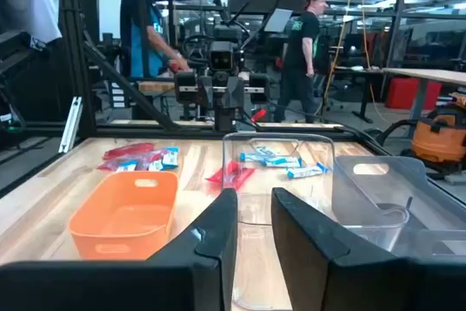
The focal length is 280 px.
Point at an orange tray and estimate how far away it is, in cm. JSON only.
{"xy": [120, 223], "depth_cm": 38.7}
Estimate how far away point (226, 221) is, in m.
0.08
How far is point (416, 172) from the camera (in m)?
0.43
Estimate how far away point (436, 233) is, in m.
0.27
